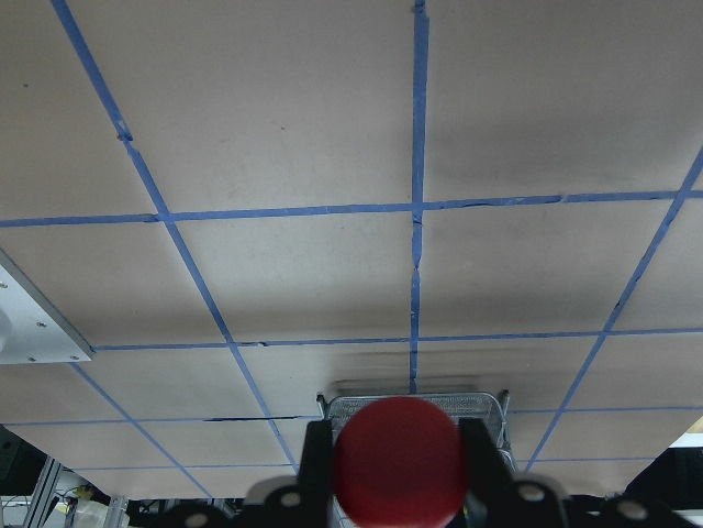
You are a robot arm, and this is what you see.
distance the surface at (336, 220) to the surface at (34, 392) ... 616 mm.
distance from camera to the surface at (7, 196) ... 471 mm.
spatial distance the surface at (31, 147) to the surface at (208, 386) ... 446 mm.
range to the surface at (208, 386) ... 770 mm.
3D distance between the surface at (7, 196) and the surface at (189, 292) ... 199 mm.
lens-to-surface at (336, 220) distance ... 493 mm.
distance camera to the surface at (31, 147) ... 428 mm.
